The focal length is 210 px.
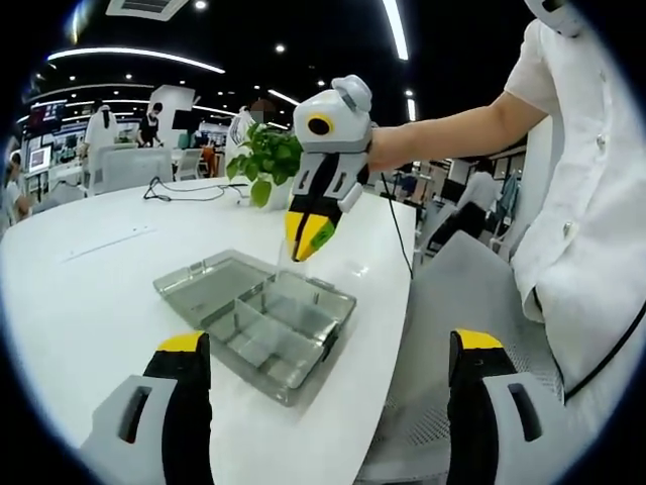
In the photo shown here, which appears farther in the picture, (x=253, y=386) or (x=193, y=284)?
(x=193, y=284)

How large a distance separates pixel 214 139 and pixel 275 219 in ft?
16.808

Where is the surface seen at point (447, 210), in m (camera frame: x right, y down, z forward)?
(0.838, -0.214, 1.311)

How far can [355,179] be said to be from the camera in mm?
207

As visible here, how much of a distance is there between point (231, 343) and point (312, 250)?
0.146 m

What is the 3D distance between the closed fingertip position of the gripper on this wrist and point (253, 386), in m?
0.126

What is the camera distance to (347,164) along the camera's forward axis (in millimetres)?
216

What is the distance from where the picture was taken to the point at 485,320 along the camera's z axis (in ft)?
0.623

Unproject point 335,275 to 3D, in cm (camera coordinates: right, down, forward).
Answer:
(1.5, 6.7, 41.8)

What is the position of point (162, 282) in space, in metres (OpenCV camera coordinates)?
(-0.226, 0.056, 0.222)

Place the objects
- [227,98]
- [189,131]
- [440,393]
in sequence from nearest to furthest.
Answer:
[440,393]
[189,131]
[227,98]

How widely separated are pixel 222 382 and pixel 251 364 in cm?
5.7

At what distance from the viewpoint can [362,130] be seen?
0.196 meters

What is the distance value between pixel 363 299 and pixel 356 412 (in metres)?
0.212

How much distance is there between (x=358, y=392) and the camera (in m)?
0.186

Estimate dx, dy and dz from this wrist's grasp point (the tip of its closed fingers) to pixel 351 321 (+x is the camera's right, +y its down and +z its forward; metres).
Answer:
(0.032, 0.060, 0.183)

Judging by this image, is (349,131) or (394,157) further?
(394,157)

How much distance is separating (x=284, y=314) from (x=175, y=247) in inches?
11.26

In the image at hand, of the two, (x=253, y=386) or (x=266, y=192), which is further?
(x=266, y=192)

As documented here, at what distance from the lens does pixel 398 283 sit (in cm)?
43.6

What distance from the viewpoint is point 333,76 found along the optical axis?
11.080ft

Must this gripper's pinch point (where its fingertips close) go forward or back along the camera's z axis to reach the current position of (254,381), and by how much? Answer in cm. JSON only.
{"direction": "forward", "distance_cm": 5.7}

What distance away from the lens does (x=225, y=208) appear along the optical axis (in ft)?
2.146

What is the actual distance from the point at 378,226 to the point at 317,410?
0.750 meters

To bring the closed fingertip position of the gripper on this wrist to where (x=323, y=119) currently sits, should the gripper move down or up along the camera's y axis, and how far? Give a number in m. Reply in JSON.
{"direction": "up", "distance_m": 0.176}

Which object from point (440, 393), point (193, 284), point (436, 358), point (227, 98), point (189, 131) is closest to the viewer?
point (440, 393)

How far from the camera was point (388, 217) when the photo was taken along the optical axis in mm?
1052
